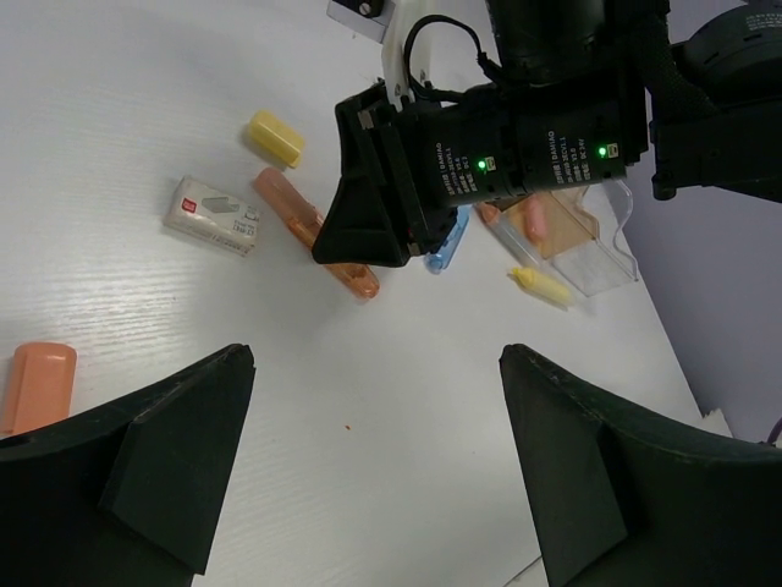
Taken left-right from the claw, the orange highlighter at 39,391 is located 146 mm to the left.
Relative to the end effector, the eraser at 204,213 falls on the left.
